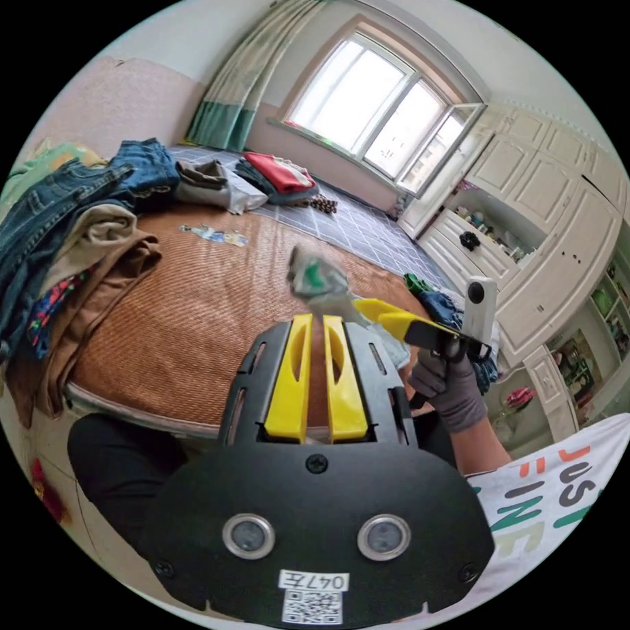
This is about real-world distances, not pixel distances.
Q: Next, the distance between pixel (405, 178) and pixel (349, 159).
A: ~3.4 ft
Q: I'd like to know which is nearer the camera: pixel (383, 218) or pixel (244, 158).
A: pixel (244, 158)
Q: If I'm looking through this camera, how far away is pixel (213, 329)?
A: ~1.1 ft
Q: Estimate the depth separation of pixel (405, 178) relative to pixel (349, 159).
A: ~1.2 ft
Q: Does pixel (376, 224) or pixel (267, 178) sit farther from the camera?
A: pixel (376, 224)
